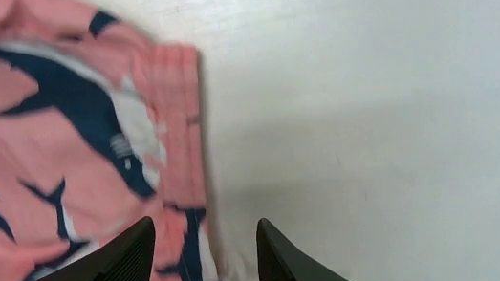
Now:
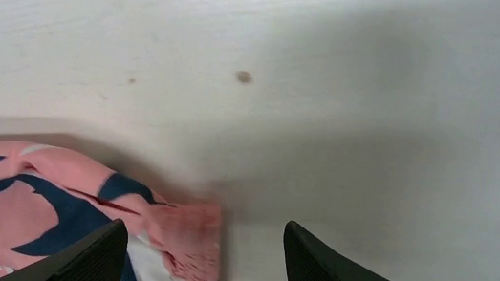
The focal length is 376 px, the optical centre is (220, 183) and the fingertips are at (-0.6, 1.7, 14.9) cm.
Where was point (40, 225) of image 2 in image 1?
[16, 95]
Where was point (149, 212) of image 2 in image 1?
[131, 48]
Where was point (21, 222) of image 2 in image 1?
out of view
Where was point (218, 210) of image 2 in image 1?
[193, 45]
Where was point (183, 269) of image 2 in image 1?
[164, 111]
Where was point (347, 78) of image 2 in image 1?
out of view
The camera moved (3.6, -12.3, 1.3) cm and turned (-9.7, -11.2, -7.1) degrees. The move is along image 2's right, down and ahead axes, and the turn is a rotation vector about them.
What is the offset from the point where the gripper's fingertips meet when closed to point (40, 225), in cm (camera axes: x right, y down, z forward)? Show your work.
In image 1: (16, 95)
Lens distortion: small
With the camera's turn undone = (16, 95) rotated by (9.7, 11.2, 7.1) degrees = (110, 14)
Parallax in y = 14 − 225 = -211 px
Pixels from centre = 14 − 183 = -169 px
Depth = (focal length × move down − pixels from centre × move ahead) ÷ parallax = (376 × (-12.3) − (-169) × 1.3) ÷ (-211) = (-4624.8 − (-219.7)) ÷ (-211) = -4405.1 ÷ (-211) = 20.9 cm
Right of the camera = (x − centre x) × depth ÷ focal length = (40 − 220) × 20.9 ÷ 376 = -10.0 cm
Down from the camera = (y − centre y) × depth ÷ focal length = (225 − 183) × 20.9 ÷ 376 = 2.3 cm
Offset = (right, down, depth) − fingertips = (-10.0, 2.3, 20.9) − (-0.6, 1.7, 14.9) = (-9.4, 0.6, 6.0) cm
Between the fingers? no
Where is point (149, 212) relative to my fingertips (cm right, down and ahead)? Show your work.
In image 1: (131, 48)
Lens distortion: small
With the camera's turn undone = (131, 48) rotated by (9.7, 11.2, 7.1) degrees = (224, -31)
Parallax in y = -31 − 212 = -243 px
Pixels from centre = -31 − 183 = -214 px
Depth = (focal length × move down − pixels from centre × move ahead) ÷ parallax = (376 × (-12.3) − (-214) × 1.3) ÷ (-243) = (-4624.8 − (-278.2)) ÷ (-243) = -4346.6 ÷ (-243) = 17.9 cm
Right of the camera = (x − centre x) × depth ÷ focal length = (149 − 220) × 17.9 ÷ 376 = -3.4 cm
Down from the camera = (y − centre y) × depth ÷ focal length = (212 − 183) × 17.9 ÷ 376 = 1.4 cm
Offset = (right, down, depth) − fingertips = (-3.4, 1.4, 17.9) − (-0.6, 1.7, 14.9) = (-2.8, -0.3, 3.0) cm
Between the fingers? no
